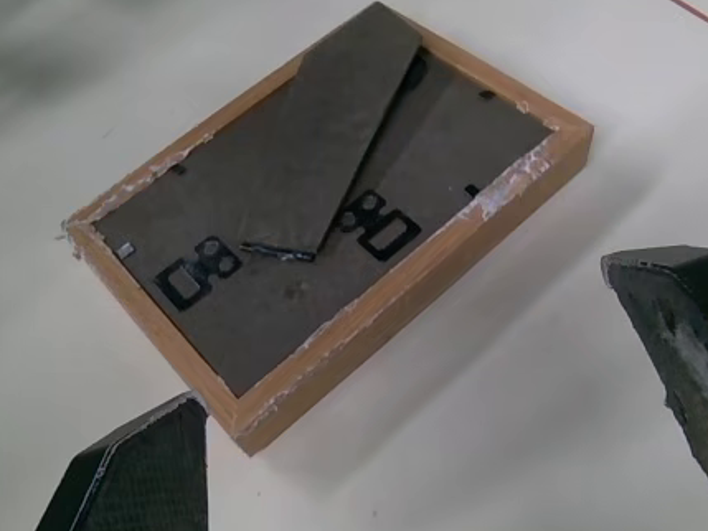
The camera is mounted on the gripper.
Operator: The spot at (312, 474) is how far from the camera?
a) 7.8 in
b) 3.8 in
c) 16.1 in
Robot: a) 7.8 in
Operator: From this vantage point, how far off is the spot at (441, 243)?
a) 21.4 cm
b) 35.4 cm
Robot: a) 21.4 cm
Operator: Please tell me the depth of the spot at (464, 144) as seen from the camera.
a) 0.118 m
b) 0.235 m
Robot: b) 0.235 m
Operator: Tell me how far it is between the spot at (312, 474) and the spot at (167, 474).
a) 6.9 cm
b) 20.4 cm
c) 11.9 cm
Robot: c) 11.9 cm
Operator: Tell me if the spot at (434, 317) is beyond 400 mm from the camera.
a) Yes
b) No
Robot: b) No
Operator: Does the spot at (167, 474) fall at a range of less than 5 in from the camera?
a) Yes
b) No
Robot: a) Yes
